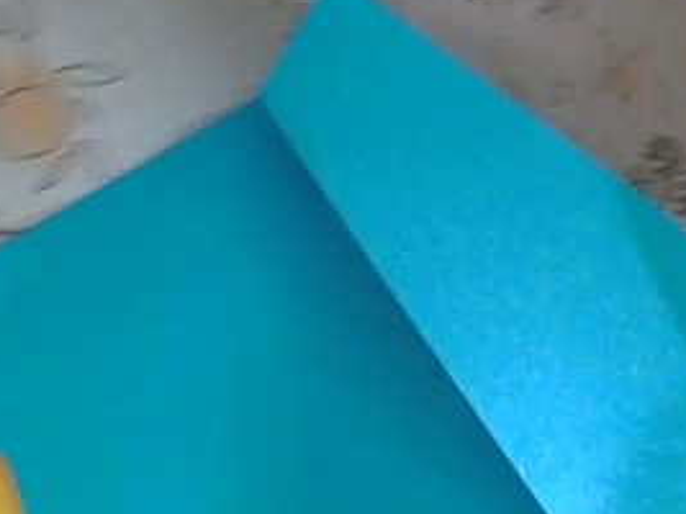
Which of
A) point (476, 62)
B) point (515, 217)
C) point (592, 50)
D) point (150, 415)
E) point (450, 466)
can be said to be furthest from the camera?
point (592, 50)

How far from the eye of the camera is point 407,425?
18.8cm

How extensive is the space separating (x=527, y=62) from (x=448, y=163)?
3.59 inches

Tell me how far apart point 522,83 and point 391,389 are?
8.2 centimetres

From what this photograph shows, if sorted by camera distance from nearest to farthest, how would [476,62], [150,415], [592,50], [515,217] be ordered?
[515,217] < [150,415] < [476,62] < [592,50]

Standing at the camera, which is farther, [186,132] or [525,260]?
[186,132]

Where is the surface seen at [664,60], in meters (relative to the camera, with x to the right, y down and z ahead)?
(0.087, -0.053, 0.261)

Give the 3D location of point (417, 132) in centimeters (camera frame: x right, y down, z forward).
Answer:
(1.1, -1.9, 14.8)

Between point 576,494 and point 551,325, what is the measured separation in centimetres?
3.1

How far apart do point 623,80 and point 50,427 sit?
0.162 m

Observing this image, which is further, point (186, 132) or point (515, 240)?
point (186, 132)

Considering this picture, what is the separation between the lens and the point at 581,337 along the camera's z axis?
15.3cm

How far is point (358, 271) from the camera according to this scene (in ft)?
0.611

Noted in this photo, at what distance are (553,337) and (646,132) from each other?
0.121 m

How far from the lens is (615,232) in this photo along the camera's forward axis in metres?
0.147

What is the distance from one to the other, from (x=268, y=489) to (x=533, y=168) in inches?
2.90

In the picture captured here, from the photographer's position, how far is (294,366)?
0.594 feet

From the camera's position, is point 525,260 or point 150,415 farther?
point 150,415

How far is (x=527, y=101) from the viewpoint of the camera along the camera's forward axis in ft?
0.748

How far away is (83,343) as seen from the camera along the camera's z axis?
0.539 ft

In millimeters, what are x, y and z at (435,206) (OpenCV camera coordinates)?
(14, -8, 149)

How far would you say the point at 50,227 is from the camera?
16.2 centimetres

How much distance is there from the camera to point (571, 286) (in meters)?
0.150
